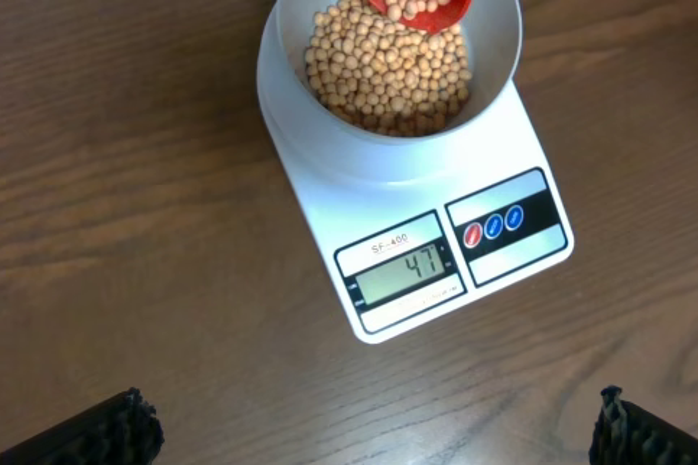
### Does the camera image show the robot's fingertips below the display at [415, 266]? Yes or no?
Yes.

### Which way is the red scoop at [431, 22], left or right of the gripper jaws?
The answer is right.

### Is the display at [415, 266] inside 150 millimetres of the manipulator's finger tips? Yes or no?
No.

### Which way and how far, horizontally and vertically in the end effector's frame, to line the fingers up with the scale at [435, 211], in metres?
The alignment correction needed for the scale at [435, 211] in the end effector's frame is 0.034 metres right and 0.027 metres down.

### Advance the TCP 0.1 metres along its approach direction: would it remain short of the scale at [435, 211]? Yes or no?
Yes.

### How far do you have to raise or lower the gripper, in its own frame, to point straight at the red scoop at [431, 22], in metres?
Move 0.076 metres up.

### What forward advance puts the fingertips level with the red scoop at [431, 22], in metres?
0.177 metres ahead.

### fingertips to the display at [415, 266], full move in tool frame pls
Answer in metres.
You'd move 0.022 metres right, 0.057 metres down and 0.185 metres forward.

